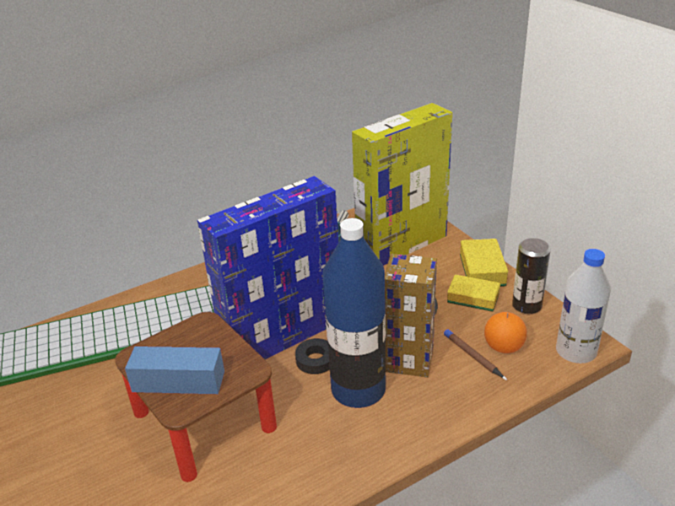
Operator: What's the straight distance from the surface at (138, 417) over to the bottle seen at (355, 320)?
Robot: about 39 cm
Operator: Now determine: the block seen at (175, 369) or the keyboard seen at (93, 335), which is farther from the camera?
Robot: the keyboard
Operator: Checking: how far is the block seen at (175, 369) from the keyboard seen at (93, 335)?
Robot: about 36 cm
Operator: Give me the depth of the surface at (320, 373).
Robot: about 120 cm
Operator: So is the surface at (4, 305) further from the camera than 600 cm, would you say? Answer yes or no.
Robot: no
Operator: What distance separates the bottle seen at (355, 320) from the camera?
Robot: about 103 cm
